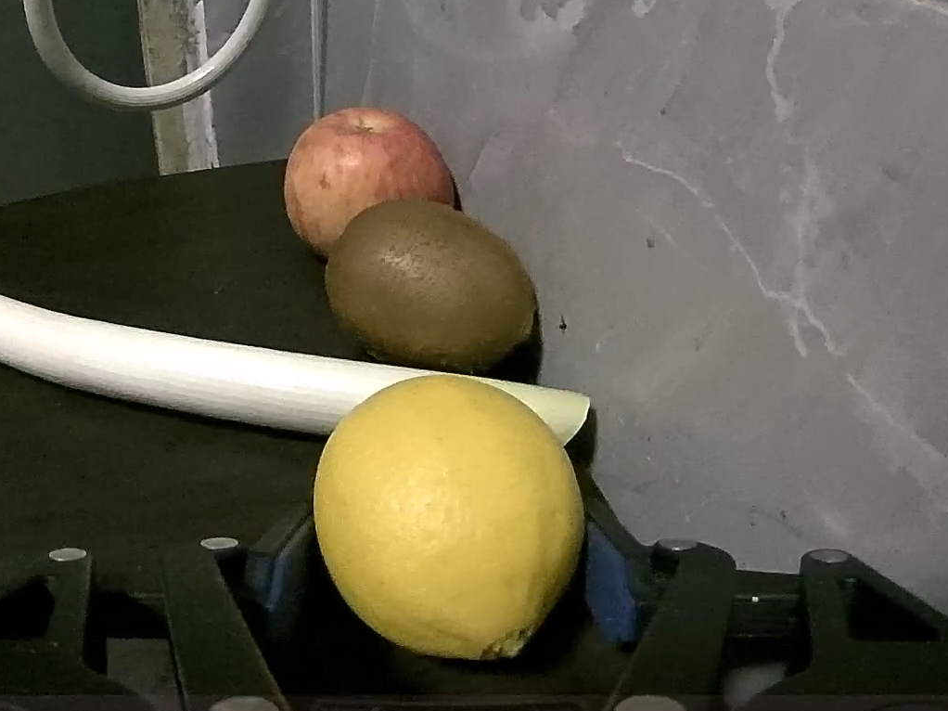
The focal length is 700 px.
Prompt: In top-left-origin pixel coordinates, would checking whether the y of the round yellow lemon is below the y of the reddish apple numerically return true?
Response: no

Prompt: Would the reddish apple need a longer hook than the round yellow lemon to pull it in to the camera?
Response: yes

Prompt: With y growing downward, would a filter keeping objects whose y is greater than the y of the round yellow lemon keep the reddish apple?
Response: no

